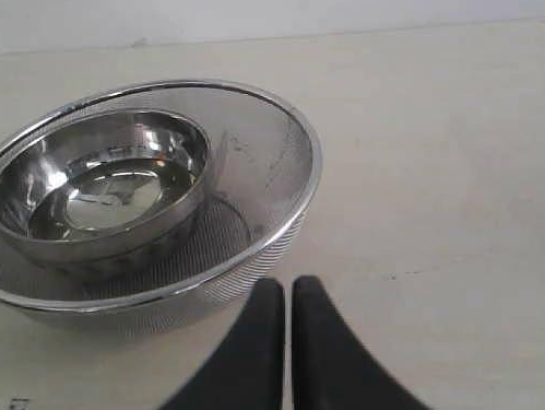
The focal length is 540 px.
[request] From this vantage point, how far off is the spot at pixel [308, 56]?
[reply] About 23 in
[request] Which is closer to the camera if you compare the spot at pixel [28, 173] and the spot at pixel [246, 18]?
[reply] The spot at pixel [28, 173]
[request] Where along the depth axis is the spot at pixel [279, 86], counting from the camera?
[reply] About 21 in
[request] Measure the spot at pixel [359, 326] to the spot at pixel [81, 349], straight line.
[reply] About 6 in
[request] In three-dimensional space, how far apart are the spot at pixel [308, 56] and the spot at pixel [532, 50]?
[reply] About 9 in
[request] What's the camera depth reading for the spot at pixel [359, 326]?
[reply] About 12 in
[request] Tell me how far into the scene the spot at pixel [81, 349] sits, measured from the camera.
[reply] About 12 in
